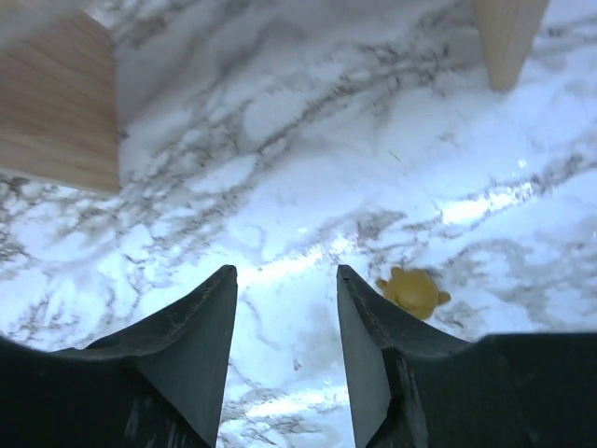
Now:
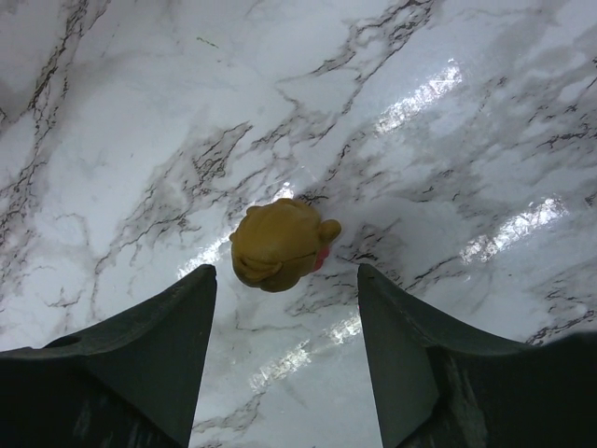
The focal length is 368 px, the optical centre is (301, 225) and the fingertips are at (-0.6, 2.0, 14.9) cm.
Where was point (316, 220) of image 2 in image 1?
[439, 290]
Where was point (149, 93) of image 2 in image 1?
[343, 171]
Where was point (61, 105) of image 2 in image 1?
[279, 157]
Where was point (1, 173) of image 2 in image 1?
[218, 184]
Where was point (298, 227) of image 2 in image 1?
[429, 290]
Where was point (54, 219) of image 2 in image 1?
[243, 225]
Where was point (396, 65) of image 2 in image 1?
[514, 213]
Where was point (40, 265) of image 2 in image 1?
[218, 251]
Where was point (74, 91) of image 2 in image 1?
[292, 152]
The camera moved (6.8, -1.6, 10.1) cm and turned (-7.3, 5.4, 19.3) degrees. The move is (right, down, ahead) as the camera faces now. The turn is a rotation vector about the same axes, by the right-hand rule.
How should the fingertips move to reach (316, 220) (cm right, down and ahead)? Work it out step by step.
Match in image 1: (439, 290)
Lens distortion: small
With the camera's turn undone = (439, 290) rotated by (7.3, -5.4, -19.3) degrees = (406, 201)
Parallax in x = 406 - 316 = 90 px
Pixels from centre = 406 - 301 = 105 px
Depth = (focal length × move right - pixels from centre × move ahead) / parallax = (368 × 6.8 - 105 × 10.1) / 90 = (2502.4 - 1060.5) / 90 = 1441.9 / 90 = 16.0 cm
Right of the camera = (x - centre x) × depth / focal length = (316 - 301) × 16.0 / 368 = 0.7 cm
Down from the camera = (y - centre y) × depth / focal length = (220 - 225) × 16.0 / 368 = -0.2 cm
From the fingertips = (right, down, depth) - fingertips = (0.7, -0.2, 16.0) - (-0.6, 2.0, 14.9) = (1.3, -2.2, 1.1) cm
Would closing now pinch that exact spot? no
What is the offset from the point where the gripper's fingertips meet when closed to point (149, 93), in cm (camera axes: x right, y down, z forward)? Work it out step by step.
Match in image 1: (343, 171)
Lens distortion: small
With the camera's turn undone = (343, 171) rotated by (7.3, -5.4, -19.3) degrees = (281, 118)
Parallax in x = 281 - 149 = 132 px
Pixels from centre = 281 - 301 = -20 px
Depth = (focal length × move right - pixels from centre × move ahead) / parallax = (368 × 6.8 - (-20) × 10.1) / 132 = (2502.4 - (-202)) / 132 = 2704.4 / 132 = 20.5 cm
Right of the camera = (x - centre x) × depth / focal length = (149 - 301) × 20.5 / 368 = -8.5 cm
Down from the camera = (y - centre y) × depth / focal length = (93 - 225) × 20.5 / 368 = -7.4 cm
From the fingertips = (right, down, depth) - fingertips = (-8.5, -7.4, 20.5) - (-0.6, 2.0, 14.9) = (-7.9, -9.4, 5.6) cm
Would closing now pinch that exact spot? no
